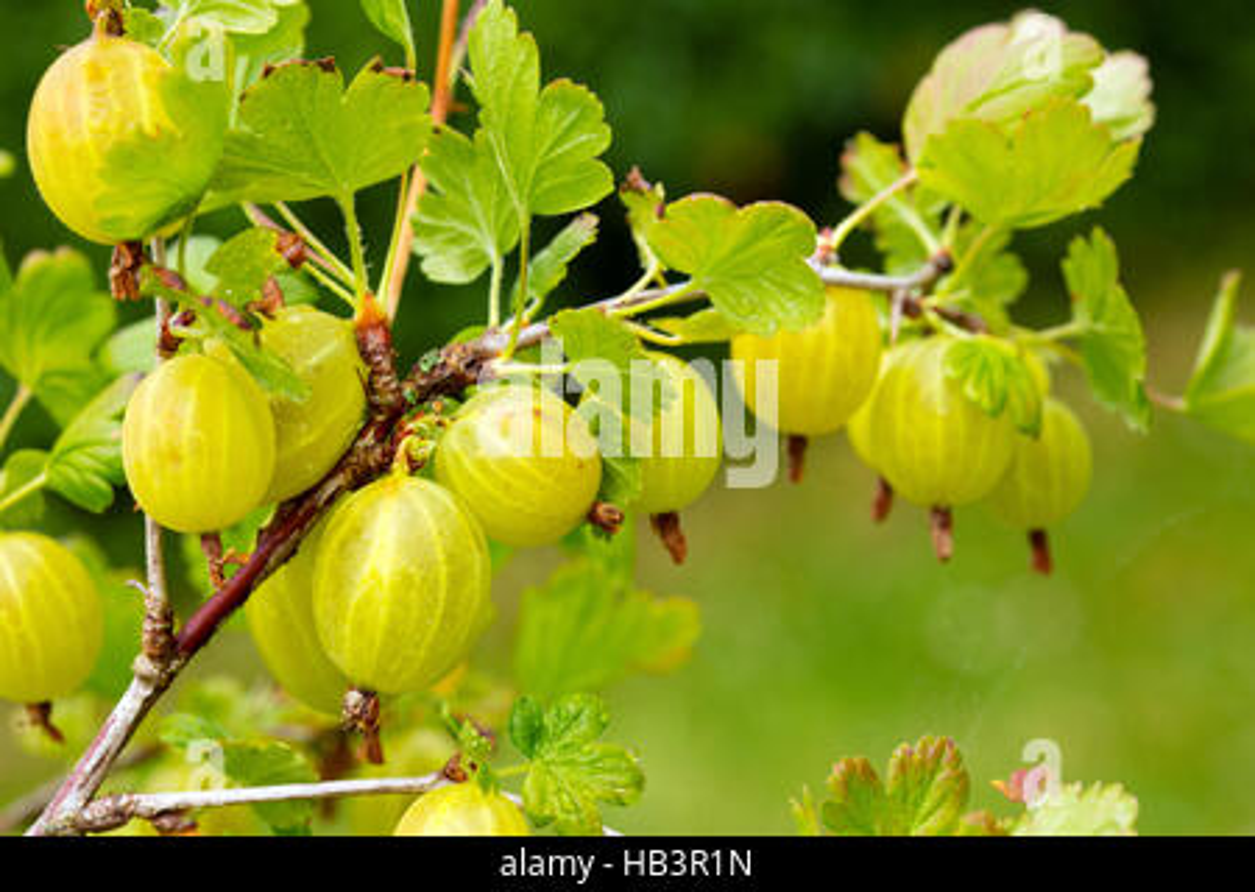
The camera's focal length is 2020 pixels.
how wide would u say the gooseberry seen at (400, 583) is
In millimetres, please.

Something like 18 mm.

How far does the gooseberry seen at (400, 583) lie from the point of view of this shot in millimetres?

Roughly 211 mm from the viewpoint.

